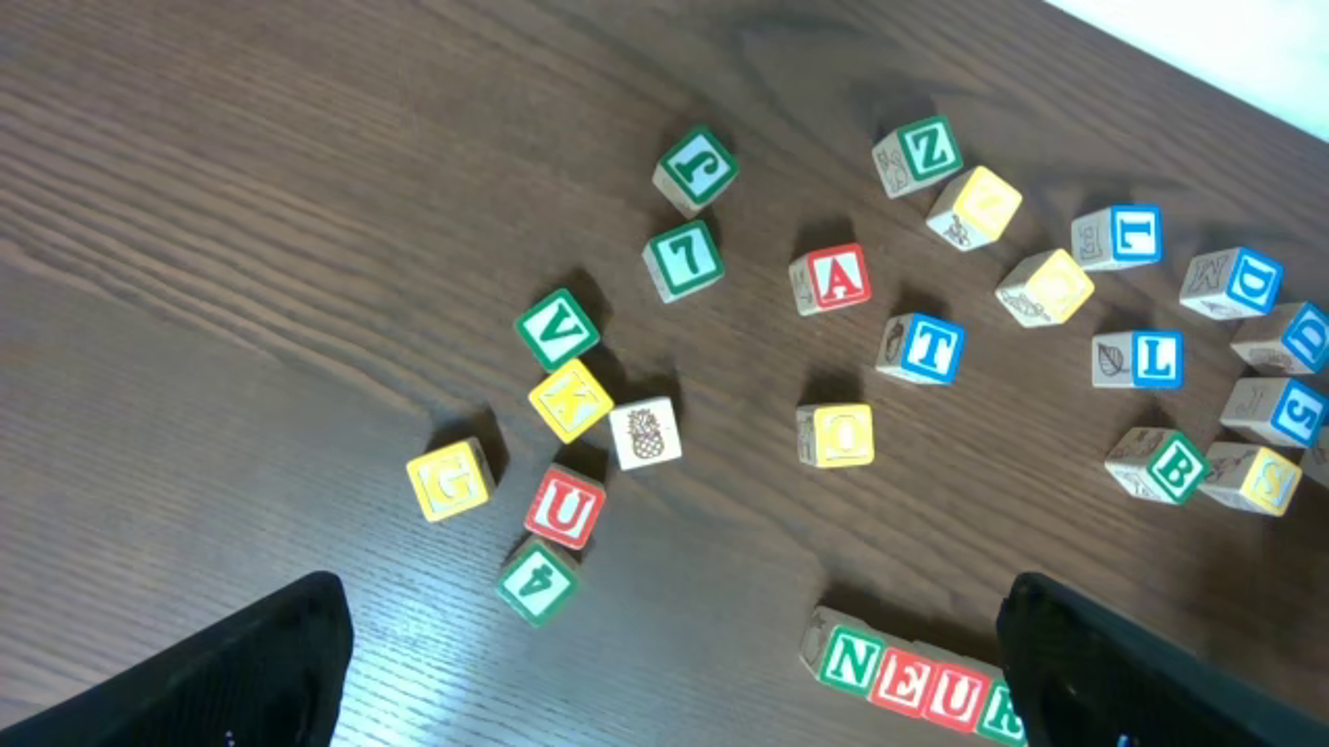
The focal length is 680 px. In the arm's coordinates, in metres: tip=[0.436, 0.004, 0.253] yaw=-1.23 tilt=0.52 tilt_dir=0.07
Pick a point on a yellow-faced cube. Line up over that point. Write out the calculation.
Yellow-faced cube: at (570, 397)
Going straight down, the gripper lands at: (590, 462)
Offset right in the picture ≈ -0.011 m
Offset up in the picture ≈ 0.034 m
Picture right, in the arm's axes = (cos(yaw), sin(yaw)) = (cos(-1.23), sin(-1.23)) = (0.334, -0.942)
Picture up, in the arm's axes = (-sin(yaw), cos(yaw)) = (0.942, 0.334)
Move = offset right * picture right + offset up * picture up = -0.011 * (0.334, -0.942) + 0.034 * (0.942, 0.334) = (0.028, 0.022) m
Goal = tip + move = (0.436, 0.004) + (0.028, 0.022) = (0.464, 0.026) m
Length of the move = sqrt(0.028^2 + 0.022^2) = 0.036 m
Lined up already (within 0.02 m)? 0.036 >= 0.02, so no
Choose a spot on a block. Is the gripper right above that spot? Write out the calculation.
Block: at (1234, 277)
Going straight down, the gripper lands at: (590, 462)
Offset right in the picture ≈ 0.348 m
Offset up in the picture ≈ 0.105 m
Picture right, in the arm's axes = (cos(yaw), sin(yaw)) = (cos(-1.23), sin(-1.23)) = (0.334, -0.942)
Picture up, in the arm's axes = (-sin(yaw), cos(yaw)) = (0.942, 0.334)
Move = offset right * picture right + offset up * picture up = 0.348 * (0.334, -0.942) + 0.105 * (0.942, 0.334) = (0.215, -0.293) m
Goal = tip + move = (0.436, 0.004) + (0.215, -0.293) = (0.651, -0.289) m
Length of the move = sqrt(0.215^2 + (-0.293)^2) = 0.363 m
Lined up (within 0.02 m)? 0.363 >= 0.02, so no
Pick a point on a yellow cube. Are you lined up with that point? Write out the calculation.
Yellow cube: at (449, 474)
Going straight down, the gripper lands at: (590, 462)
Offset right in the picture ≈ -0.066 m
Offset up in the picture ≈ -0.003 m
Picture right, in the arm's axes = (cos(yaw), sin(yaw)) = (cos(-1.23), sin(-1.23)) = (0.334, -0.942)
Picture up, in the arm's axes = (-sin(yaw), cos(yaw)) = (0.942, 0.334)
Move = offset right * picture right + offset up * picture up = -0.066 * (0.334, -0.942) + (-0.003) * (0.942, 0.334) = (-0.025, 0.061) m
Goal = tip + move = (0.436, 0.004) + (-0.025, 0.061) = (0.411, 0.065) m
Length of the move = sqrt((-0.025)^2 + 0.061^2) = 0.066 m
Lined up (within 0.02 m)? 0.066 >= 0.02, so no
